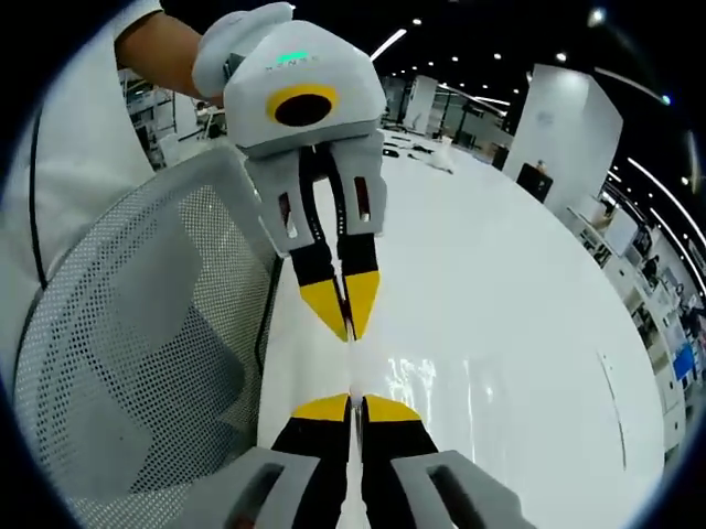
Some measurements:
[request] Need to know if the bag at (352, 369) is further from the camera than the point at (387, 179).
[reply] No
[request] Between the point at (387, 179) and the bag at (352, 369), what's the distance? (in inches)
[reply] 20.0 in
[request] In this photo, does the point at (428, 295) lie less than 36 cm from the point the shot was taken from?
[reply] Yes
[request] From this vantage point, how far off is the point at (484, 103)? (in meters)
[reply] 3.442 m
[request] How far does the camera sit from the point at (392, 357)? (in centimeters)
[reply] 21.9 cm
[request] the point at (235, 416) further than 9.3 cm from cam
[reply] Yes
